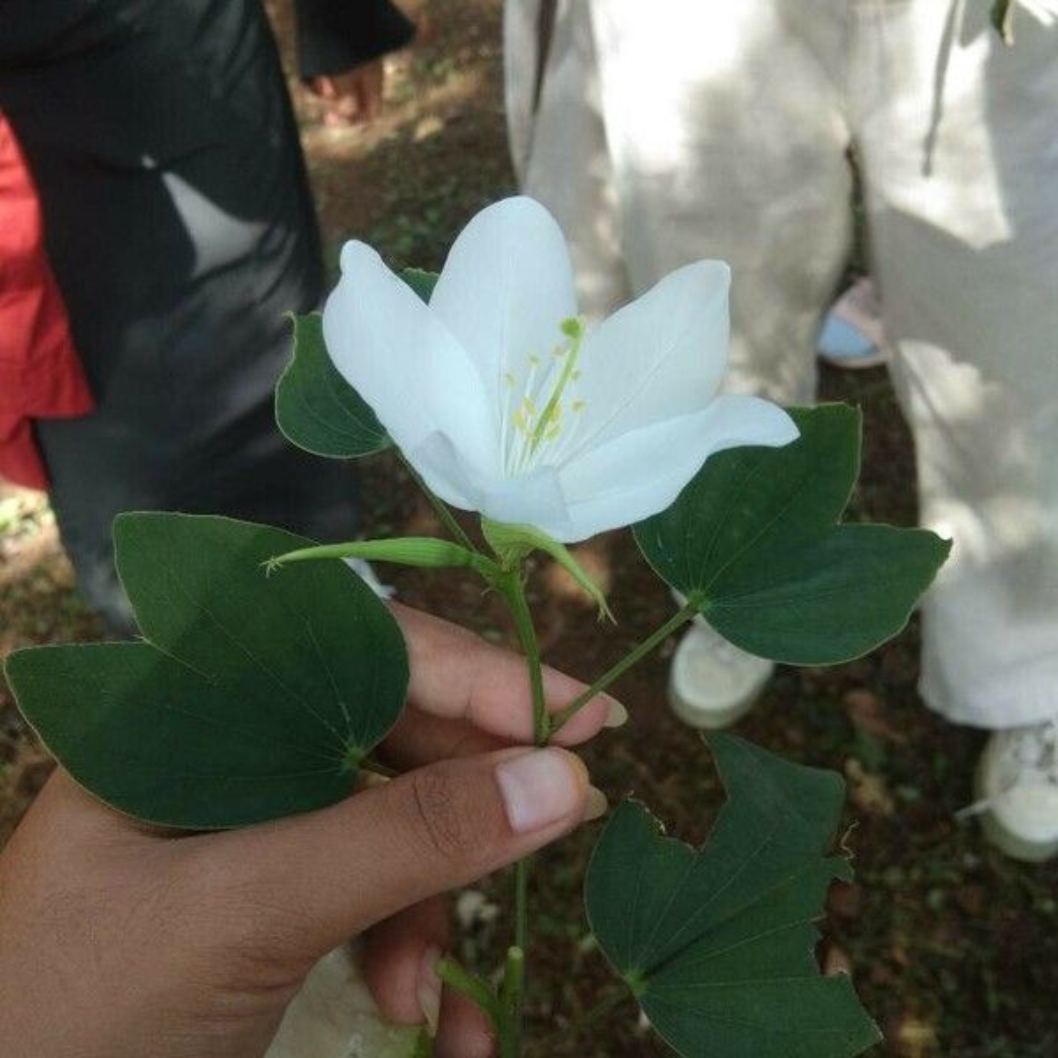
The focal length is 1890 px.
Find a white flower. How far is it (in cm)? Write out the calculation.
Pixel: (542, 378)
Endpoints: (323, 318), (789, 441)
Span in the image = sqrt((789 - 323)^2 + (441 - 318)^2) = 482 px
Actual span ≈ 8.8 cm
Depth = focal length * actual span / span in the image = 1890 * 8.8 / 482 = 34.5 cm
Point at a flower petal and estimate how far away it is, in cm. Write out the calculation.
Pixel: (406, 360)
Endpoints: (342, 249), (485, 466)
Span in the image = sqrt((485 - 342)^2 + (466 - 249)^2) = 260 px
Actual span ≈ 4.6 cm
Depth = focal length * actual span / span in the image = 1890 * 4.6 / 260 = 33.4 cm
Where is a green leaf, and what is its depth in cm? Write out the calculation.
Pixel: (790, 549)
Endpoints: (670, 506), (921, 591)
Span in the image = sqrt((921 - 670)^2 + (591 - 506)^2) = 265 px
Actual span ≈ 5.2 cm
Depth = focal length * actual span / span in the image = 1890 * 5.2 / 265 = 37.1 cm
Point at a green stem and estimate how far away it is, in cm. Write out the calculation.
Pixel: (521, 866)
Endpoints: (517, 1057), (521, 570)
Span in the image = sqrt((521 - 517)^2 + (1057 - 570)^2) = 487 px
Actual span ≈ 9.6 cm
Depth = focal length * actual span / span in the image = 1890 * 9.6 / 487 = 37.3 cm
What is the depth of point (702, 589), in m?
0.376
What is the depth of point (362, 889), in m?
0.386
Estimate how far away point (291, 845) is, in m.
0.385
